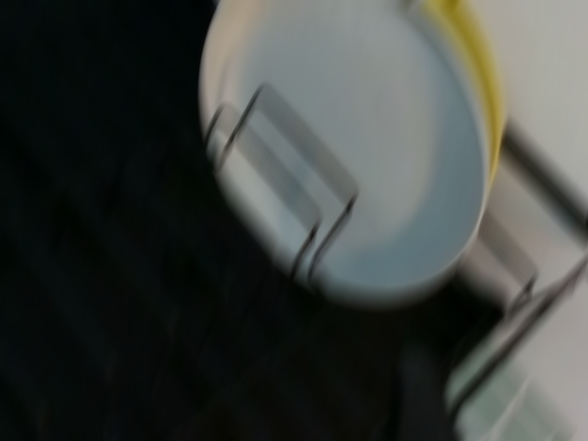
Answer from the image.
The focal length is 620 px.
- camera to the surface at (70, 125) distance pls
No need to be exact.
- 434mm
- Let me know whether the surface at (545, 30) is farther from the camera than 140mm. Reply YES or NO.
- YES
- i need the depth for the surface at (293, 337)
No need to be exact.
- 420mm
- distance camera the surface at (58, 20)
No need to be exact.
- 470mm
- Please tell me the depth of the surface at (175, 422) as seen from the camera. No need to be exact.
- 371mm
